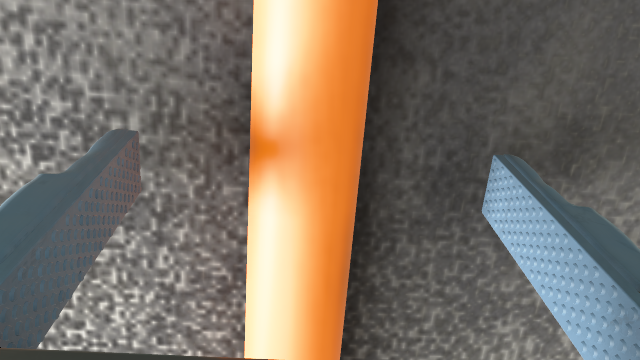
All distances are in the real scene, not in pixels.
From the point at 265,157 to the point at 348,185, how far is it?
1.18 inches

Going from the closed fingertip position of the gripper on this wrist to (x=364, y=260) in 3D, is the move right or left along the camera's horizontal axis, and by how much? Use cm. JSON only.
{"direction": "right", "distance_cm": 2.0}

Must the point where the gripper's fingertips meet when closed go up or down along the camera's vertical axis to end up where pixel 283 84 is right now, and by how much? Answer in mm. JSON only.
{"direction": "up", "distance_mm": 27}

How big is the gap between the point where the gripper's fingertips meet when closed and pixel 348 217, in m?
0.022

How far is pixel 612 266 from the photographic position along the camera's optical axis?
0.134 m

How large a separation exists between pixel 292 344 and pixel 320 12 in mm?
119

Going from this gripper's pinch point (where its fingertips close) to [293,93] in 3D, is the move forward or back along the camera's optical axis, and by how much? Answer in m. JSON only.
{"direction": "back", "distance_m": 0.037}

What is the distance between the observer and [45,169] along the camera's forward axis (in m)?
0.220

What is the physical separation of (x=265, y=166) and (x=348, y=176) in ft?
0.092

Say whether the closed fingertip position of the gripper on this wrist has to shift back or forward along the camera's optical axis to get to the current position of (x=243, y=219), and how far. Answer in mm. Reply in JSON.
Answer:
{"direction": "forward", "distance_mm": 22}

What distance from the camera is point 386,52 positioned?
206 millimetres

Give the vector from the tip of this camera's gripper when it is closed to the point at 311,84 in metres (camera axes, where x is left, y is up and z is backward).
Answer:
(0.001, 0.026, 0.038)

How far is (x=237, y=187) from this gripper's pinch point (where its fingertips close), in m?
0.037

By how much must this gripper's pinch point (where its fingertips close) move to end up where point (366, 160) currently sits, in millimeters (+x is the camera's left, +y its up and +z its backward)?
(-20, 5, -14)

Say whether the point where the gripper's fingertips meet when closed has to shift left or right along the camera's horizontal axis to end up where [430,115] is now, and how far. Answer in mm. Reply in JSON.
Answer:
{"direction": "right", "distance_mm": 44}

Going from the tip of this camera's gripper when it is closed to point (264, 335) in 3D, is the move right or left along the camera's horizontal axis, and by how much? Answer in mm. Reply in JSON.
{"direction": "left", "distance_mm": 20}

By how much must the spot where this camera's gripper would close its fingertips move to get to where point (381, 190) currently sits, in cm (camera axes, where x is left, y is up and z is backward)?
(-2.6, -0.7, -1.9)

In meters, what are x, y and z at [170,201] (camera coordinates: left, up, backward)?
(0.061, -0.009, -0.227)

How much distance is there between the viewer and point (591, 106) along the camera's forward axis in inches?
8.53

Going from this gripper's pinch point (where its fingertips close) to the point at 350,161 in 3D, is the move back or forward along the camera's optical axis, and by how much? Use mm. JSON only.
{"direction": "back", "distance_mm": 21}
